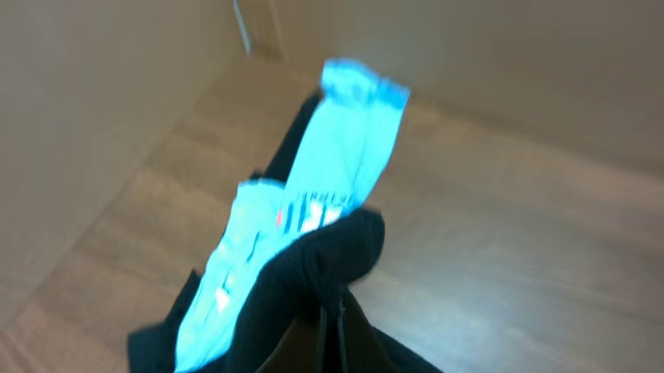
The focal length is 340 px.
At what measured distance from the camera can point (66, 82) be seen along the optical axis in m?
0.478

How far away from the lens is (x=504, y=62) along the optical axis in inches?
22.18

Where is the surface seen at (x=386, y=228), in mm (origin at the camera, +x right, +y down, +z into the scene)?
(92, 71, 586)

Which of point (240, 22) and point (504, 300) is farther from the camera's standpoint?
point (240, 22)

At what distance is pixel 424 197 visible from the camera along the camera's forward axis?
2.009 ft

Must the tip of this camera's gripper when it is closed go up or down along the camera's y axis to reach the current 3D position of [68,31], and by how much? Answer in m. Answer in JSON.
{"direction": "up", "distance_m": 0.247}

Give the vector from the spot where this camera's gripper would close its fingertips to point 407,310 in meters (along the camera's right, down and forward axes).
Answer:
(0.115, 0.157, 0.425)

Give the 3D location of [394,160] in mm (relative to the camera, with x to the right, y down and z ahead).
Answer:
(119, -53, 653)

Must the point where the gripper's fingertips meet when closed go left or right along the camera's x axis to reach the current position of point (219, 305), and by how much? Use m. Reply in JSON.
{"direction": "left", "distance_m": 0.169}

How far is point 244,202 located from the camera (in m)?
0.597

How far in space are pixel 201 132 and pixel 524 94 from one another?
0.626 m

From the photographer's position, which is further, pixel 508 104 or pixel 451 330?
pixel 508 104

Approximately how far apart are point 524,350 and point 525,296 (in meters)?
0.080

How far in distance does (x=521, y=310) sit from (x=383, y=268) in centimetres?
21.8

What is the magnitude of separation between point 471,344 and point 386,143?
0.377 m

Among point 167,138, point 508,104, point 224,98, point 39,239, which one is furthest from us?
point 224,98

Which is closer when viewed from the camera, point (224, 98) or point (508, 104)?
point (508, 104)

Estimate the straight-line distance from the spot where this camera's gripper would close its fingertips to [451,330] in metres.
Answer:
0.482

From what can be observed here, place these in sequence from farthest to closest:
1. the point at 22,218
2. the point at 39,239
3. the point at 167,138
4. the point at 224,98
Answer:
the point at 224,98 → the point at 167,138 → the point at 39,239 → the point at 22,218

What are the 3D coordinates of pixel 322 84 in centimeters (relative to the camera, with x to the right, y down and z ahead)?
(-2.4, -21.9, 71.6)

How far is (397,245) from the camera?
1.876 feet

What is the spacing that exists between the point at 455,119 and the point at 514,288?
1.132ft

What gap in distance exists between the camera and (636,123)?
1.824 ft

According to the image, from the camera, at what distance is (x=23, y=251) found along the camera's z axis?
0.512 m

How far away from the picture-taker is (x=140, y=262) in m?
0.568

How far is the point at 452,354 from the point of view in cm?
48.8

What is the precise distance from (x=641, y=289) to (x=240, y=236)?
64.3 cm
